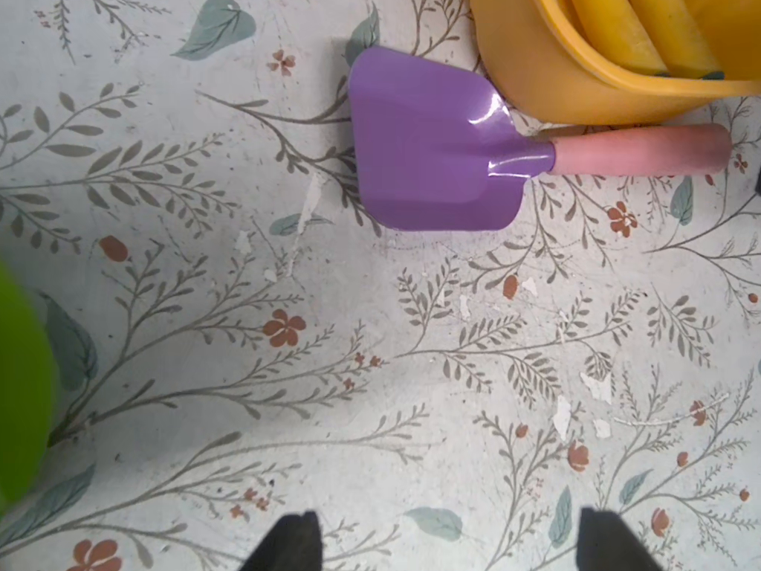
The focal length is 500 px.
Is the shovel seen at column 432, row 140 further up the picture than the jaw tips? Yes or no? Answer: Yes
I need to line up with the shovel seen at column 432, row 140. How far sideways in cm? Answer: 0.3cm to the left
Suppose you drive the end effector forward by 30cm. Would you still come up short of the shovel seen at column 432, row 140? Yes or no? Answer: No
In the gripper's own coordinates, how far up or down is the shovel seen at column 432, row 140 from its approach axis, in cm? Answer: 3.0cm up
